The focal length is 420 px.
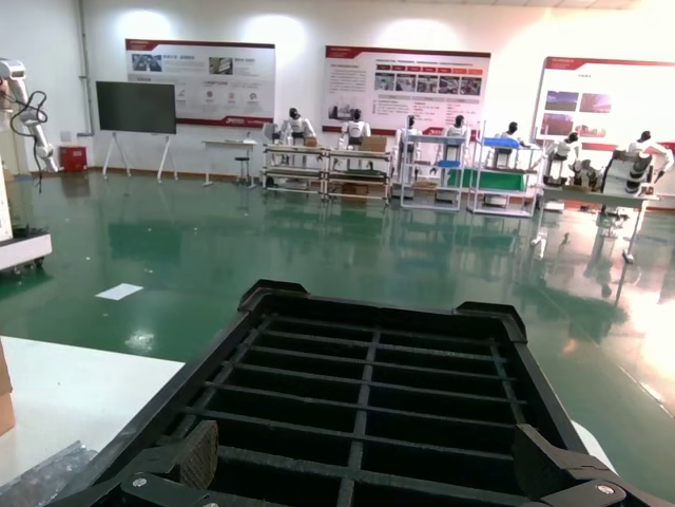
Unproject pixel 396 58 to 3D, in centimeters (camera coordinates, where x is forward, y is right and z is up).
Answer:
(612.9, 83.8, 294.3)

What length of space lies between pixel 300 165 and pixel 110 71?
3496 millimetres

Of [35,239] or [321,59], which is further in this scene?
[321,59]

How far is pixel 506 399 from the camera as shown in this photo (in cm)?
39.5

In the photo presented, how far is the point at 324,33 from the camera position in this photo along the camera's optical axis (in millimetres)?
6188

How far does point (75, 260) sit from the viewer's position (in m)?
3.243

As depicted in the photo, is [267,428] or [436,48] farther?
[436,48]

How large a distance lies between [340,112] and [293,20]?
59.85 inches

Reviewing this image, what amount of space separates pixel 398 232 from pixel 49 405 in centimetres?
418.4

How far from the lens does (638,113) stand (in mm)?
5704

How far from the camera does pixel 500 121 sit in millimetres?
6083

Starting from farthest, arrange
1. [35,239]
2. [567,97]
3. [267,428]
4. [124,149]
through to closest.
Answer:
[124,149] > [567,97] > [35,239] > [267,428]

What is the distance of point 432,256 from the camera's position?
3813 millimetres

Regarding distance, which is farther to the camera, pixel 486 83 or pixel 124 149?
pixel 124 149

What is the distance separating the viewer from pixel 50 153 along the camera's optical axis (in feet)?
9.450

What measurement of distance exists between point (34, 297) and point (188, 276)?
37.13 inches

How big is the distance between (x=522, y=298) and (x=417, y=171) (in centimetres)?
346.8

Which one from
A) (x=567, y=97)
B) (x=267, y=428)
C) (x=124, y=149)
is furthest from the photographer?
(x=124, y=149)

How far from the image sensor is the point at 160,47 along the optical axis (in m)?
6.448

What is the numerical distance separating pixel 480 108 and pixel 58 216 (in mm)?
5695

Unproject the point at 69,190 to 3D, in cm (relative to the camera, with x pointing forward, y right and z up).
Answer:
(583.6, -386.0, 93.5)

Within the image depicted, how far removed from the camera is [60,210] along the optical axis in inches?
185.51

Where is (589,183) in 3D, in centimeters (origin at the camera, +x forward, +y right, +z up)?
(388.1, 236.1, 69.1)
